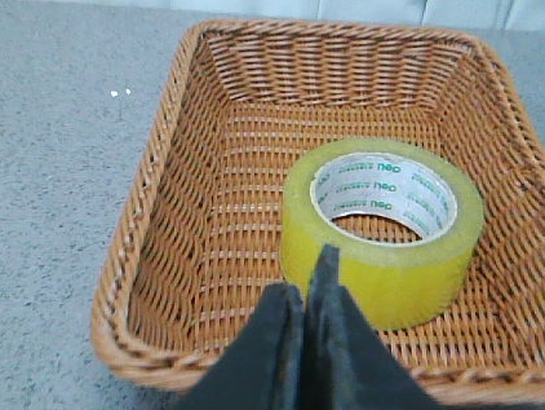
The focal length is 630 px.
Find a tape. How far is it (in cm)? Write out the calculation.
Pixel: (402, 285)
Endpoints: (284, 200), (469, 261)
Apparent span = √((469 − 284)² + (261 − 200)²) = 195 px
Actual span ≈ 10.1 cm
Depth = focal length × actual span ÷ apparent span = 630 × 10.1 ÷ 195 = 32.6 cm
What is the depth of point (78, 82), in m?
0.542
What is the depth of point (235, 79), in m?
0.509
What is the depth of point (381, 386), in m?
0.080
